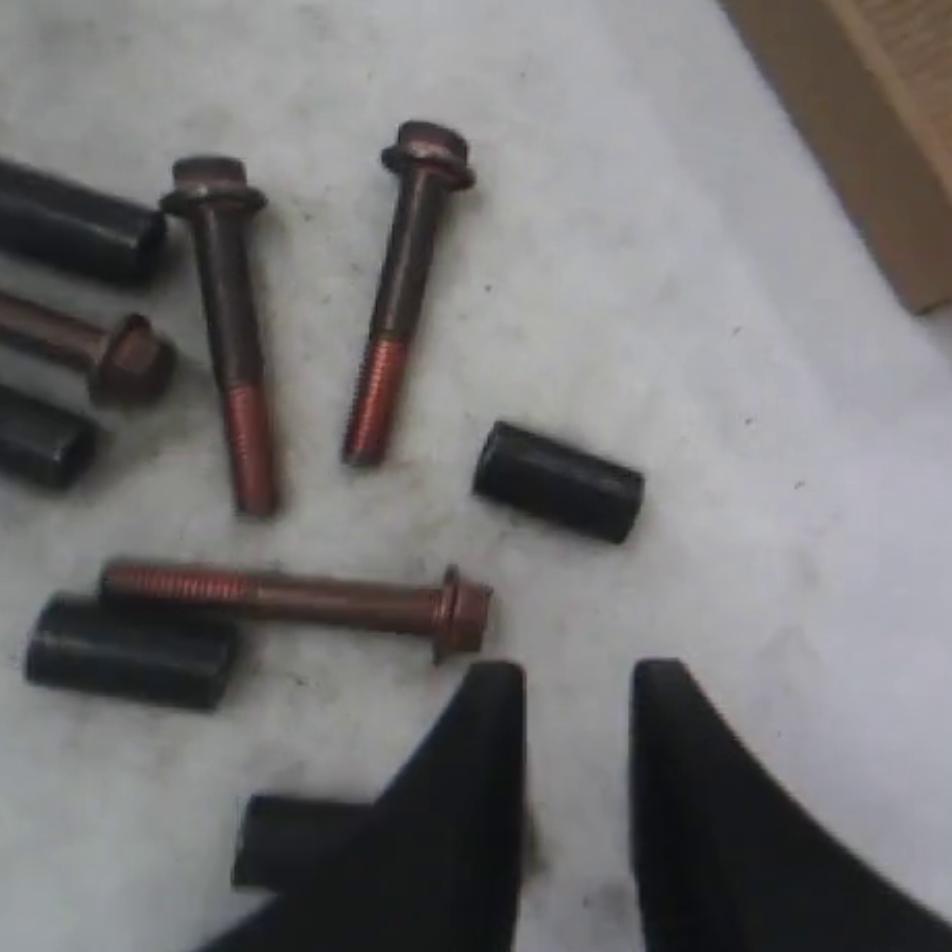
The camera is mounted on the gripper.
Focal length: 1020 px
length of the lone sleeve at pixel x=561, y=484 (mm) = 35
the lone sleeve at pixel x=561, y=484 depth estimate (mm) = 207
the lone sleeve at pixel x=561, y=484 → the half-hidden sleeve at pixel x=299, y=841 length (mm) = 83
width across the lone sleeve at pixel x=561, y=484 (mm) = 17
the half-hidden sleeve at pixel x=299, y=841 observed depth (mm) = 190
